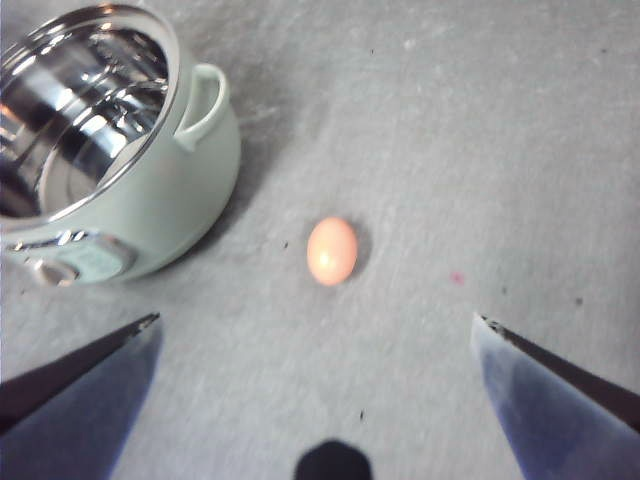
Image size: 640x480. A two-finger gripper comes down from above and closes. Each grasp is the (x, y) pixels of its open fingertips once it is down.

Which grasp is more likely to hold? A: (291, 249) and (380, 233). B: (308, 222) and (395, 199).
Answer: A

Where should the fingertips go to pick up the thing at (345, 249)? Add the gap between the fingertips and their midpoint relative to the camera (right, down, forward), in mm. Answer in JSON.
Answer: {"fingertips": [[302, 257], [370, 252]], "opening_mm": 62, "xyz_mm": [7, 15, 397]}

